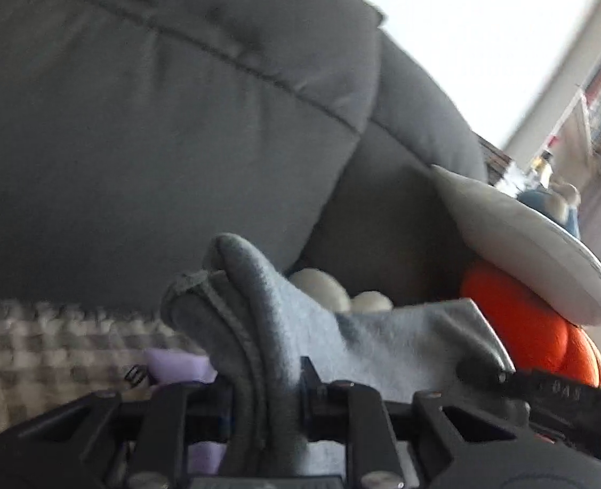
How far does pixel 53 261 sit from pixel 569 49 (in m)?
1.648

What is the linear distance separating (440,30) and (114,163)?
0.787 m

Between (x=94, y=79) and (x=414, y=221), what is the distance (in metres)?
0.524

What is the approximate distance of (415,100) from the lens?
60.6cm

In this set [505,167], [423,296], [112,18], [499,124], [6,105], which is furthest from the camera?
[499,124]

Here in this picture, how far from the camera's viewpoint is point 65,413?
0.070 metres

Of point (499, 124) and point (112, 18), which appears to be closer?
point (112, 18)

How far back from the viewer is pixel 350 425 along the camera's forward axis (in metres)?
0.078

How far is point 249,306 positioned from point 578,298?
0.558 meters

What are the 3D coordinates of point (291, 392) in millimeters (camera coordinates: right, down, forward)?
(-2, 41, 107)

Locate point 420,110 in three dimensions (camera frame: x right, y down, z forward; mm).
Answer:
(201, -222, 617)

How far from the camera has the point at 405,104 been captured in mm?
590

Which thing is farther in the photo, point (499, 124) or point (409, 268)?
point (499, 124)

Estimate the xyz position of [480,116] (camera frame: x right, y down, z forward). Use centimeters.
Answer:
(55.0, -39.2, 107.9)

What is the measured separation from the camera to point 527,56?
996 mm

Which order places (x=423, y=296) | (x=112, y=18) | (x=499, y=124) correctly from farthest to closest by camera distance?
(x=499, y=124)
(x=423, y=296)
(x=112, y=18)

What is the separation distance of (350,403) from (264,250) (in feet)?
1.127

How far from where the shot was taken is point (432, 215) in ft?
2.206

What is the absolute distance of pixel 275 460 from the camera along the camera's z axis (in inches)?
3.84

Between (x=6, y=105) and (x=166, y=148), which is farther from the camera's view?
(x=166, y=148)

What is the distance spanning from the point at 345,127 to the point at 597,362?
23.23 inches

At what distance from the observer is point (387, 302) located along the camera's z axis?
484mm

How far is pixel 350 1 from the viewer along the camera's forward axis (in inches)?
17.45
